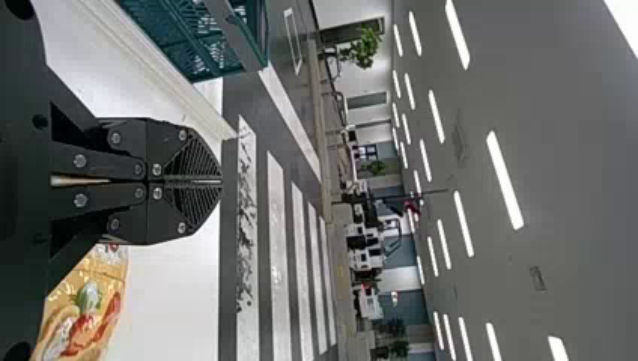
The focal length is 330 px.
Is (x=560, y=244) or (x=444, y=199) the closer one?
(x=560, y=244)

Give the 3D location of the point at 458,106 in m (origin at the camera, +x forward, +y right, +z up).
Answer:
(5.579, 2.294, 1.253)

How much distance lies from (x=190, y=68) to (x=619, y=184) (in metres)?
2.759

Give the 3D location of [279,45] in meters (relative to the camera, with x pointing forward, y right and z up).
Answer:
(4.932, -0.681, 2.018)

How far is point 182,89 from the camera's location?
0.547 meters

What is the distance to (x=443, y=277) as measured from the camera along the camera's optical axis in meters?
9.146

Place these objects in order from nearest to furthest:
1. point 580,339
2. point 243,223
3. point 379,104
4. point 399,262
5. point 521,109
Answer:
point 243,223 → point 580,339 → point 521,109 → point 379,104 → point 399,262

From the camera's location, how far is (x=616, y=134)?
84.62 inches

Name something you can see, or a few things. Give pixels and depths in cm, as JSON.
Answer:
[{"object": "white table", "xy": [164, 294], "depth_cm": 45.6}]

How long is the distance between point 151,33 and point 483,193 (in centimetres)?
522.6

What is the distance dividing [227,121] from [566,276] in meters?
3.336

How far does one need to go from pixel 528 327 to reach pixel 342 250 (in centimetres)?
415.8

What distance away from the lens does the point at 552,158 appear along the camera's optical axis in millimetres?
2939

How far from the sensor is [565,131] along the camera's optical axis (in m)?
2.693

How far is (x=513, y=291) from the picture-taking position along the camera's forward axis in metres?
4.293

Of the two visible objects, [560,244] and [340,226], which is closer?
[560,244]

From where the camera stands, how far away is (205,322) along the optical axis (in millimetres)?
545

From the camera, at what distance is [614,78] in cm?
209.4
